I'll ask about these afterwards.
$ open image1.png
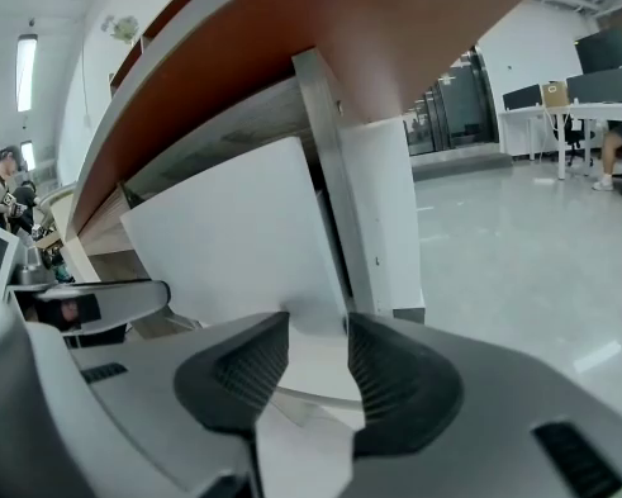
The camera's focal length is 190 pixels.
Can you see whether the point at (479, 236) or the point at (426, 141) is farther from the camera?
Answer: point at (426, 141)
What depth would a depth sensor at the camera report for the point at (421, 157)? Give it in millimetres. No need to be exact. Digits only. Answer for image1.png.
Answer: 1627
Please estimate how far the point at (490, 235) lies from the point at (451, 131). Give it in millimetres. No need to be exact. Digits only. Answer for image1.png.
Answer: 1513
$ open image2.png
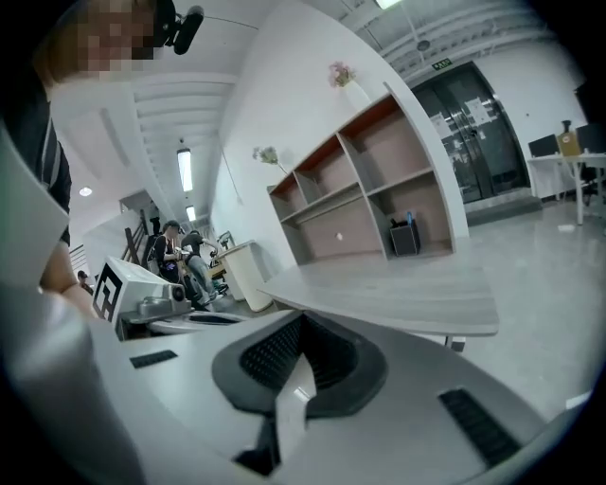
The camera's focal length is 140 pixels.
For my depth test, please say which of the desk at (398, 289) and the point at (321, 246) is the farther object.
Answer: point at (321, 246)
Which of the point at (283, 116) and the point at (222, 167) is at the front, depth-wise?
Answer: point at (283, 116)
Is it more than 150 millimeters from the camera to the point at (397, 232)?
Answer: yep
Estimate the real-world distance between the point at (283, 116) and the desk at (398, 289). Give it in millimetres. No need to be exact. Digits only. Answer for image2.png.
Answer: 755
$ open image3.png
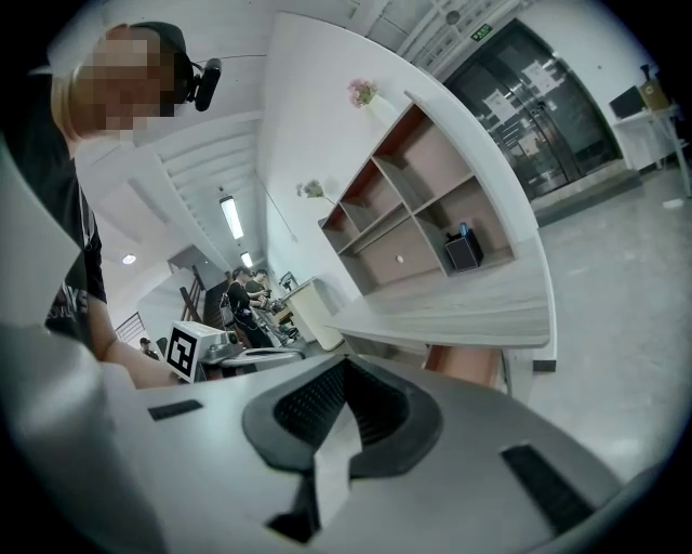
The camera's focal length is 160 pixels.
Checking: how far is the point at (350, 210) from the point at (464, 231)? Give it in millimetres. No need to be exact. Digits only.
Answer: 352
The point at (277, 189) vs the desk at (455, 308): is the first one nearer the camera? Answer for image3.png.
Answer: nope
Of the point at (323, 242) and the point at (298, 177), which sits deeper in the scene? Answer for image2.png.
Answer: point at (323, 242)
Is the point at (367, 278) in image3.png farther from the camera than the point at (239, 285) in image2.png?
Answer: nope
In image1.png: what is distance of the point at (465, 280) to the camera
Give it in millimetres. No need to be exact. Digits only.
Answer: 514
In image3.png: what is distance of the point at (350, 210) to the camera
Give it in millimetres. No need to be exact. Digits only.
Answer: 530
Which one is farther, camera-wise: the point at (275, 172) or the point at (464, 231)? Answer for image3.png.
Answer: point at (275, 172)
